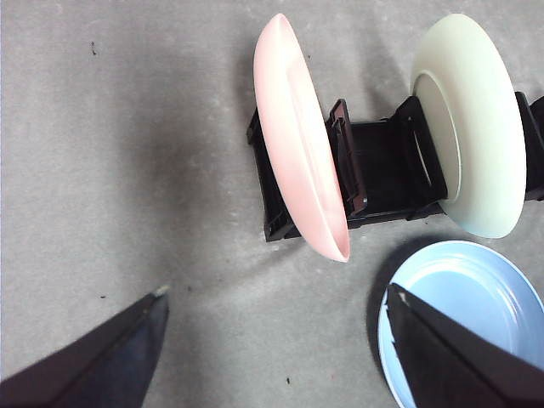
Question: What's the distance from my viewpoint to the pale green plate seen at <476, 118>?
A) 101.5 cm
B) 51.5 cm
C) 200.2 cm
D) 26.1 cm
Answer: D) 26.1 cm

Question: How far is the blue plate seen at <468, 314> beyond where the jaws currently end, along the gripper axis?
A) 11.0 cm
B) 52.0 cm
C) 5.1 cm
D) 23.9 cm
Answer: D) 23.9 cm

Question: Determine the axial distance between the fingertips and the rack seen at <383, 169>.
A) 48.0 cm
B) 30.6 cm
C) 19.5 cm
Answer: B) 30.6 cm

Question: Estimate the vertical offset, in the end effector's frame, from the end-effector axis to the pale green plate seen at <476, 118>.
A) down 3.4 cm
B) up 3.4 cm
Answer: B) up 3.4 cm

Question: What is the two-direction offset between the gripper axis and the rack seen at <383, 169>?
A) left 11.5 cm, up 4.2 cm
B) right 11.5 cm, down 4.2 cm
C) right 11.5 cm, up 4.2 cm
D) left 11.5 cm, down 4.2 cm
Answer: B) right 11.5 cm, down 4.2 cm

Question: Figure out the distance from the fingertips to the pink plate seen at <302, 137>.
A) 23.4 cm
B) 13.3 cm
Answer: B) 13.3 cm

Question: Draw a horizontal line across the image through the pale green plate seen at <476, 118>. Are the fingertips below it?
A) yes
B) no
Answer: A) yes

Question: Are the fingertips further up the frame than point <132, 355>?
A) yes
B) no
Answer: A) yes

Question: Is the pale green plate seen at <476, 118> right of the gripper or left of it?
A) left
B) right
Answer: B) right

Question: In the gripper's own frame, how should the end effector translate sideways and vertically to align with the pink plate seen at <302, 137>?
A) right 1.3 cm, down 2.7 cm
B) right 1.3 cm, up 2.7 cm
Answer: B) right 1.3 cm, up 2.7 cm

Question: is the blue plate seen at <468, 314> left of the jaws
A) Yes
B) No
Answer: B) No

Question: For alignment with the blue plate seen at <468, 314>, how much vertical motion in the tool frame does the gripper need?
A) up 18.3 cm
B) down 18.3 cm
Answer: B) down 18.3 cm

